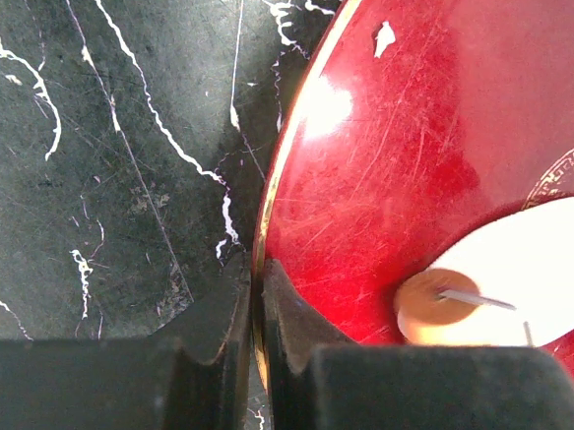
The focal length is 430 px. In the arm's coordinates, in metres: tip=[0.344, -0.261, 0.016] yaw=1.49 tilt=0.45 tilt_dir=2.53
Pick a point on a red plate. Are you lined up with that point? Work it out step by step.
Red plate: pixel (515, 108)
Where the gripper would land: (255, 264)
Gap right in the image: about 0.091 m
Gap up in the image: about 0.051 m
Image right, in the arm's axes = (cos(yaw), sin(yaw)) = (cos(1.49), sin(1.49)) = (0.081, 0.997)
Image up, in the arm's axes = (-sin(yaw), cos(yaw)) = (-0.997, 0.081)
Move = gap right * image right + gap up * image up = 0.091 * (0.081, 0.997) + 0.051 * (-0.997, 0.081) = (-0.043, 0.095) m
Goal = tip + move = (0.344, -0.261) + (-0.043, 0.095) = (0.301, -0.166) m
Length of the move = sqrt((-0.043)^2 + 0.095^2) = 0.104 m
Lined up (within 0.02 m)? 0.104 >= 0.02, so no
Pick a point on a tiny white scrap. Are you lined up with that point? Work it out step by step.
Tiny white scrap: pixel (385, 38)
Where the gripper would land: (255, 264)
Gap right in the image: about 0.038 m
Gap up in the image: about 0.073 m
Image right, in the arm's axes = (cos(yaw), sin(yaw)) = (cos(1.49), sin(1.49)) = (0.081, 0.997)
Image up, in the arm's axes = (-sin(yaw), cos(yaw)) = (-0.997, 0.081)
Move = gap right * image right + gap up * image up = 0.038 * (0.081, 0.997) + 0.073 * (-0.997, 0.081) = (-0.070, 0.044) m
Goal = tip + move = (0.344, -0.261) + (-0.070, 0.044) = (0.274, -0.217) m
Length of the move = sqrt((-0.070)^2 + 0.044^2) = 0.083 m
Lined up (within 0.02 m)? 0.083 >= 0.02, so no
